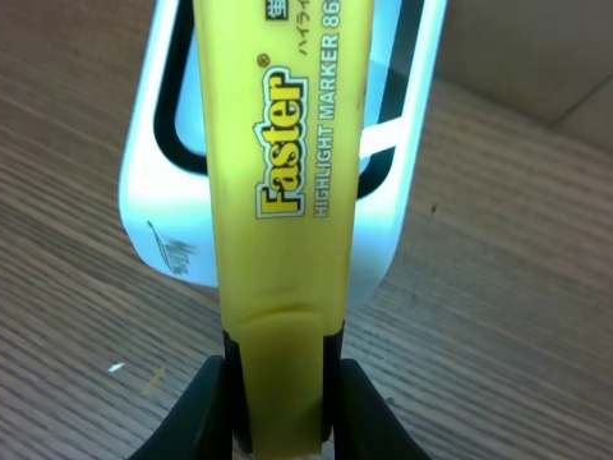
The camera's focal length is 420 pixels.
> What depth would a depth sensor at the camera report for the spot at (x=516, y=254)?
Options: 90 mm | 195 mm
195 mm
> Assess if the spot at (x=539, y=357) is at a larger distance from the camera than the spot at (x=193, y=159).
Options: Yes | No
Yes
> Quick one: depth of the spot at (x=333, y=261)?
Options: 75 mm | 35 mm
75 mm
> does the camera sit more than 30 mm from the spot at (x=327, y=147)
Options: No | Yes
Yes
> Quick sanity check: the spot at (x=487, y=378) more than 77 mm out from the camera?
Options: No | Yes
Yes
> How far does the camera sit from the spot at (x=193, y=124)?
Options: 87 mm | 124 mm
124 mm
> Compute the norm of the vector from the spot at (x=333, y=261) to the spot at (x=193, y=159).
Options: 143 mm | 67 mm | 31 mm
67 mm
